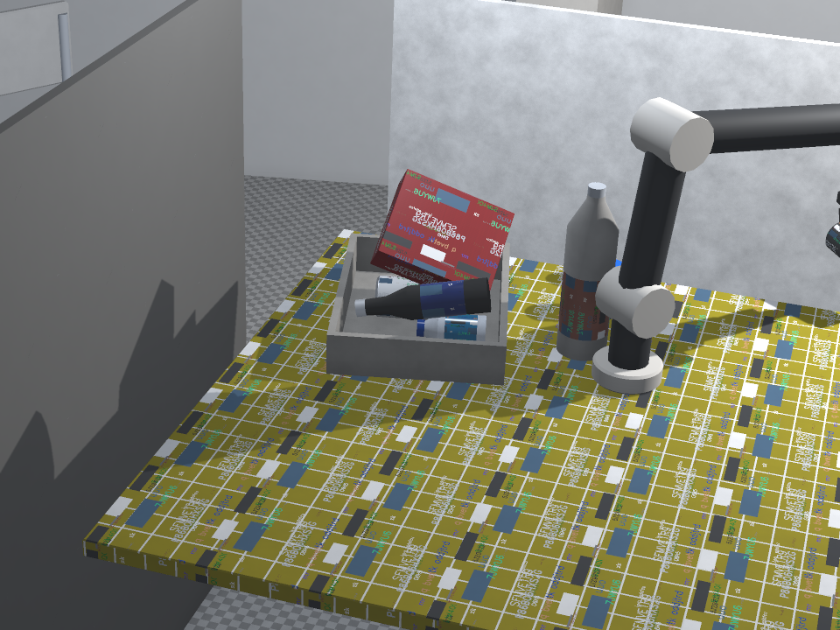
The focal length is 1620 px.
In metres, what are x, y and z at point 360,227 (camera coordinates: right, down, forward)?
(-0.191, -0.277, 5.151)

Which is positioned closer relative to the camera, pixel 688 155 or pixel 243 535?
pixel 243 535

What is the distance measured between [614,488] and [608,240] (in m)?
0.46

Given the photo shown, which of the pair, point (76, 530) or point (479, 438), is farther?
point (76, 530)

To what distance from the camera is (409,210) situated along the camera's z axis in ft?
9.30

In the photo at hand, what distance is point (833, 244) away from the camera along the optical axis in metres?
2.96

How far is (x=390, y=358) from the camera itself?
270.5 cm

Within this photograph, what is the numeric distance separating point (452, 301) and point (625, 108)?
2.514ft

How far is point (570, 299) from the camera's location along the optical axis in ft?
9.05

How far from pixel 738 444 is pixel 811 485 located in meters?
0.14

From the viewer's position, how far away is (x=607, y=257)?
8.906 ft

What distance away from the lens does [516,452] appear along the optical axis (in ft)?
8.31

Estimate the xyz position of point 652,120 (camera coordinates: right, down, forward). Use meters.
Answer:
(0.366, -0.306, 2.545)

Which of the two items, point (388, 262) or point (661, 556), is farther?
point (388, 262)

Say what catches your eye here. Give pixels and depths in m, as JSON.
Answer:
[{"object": "bottle", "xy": [453, 327], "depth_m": 2.785}]

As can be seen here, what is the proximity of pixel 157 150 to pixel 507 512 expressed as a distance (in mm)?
939

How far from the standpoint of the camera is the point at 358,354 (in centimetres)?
270.6

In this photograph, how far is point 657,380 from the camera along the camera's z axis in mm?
2714
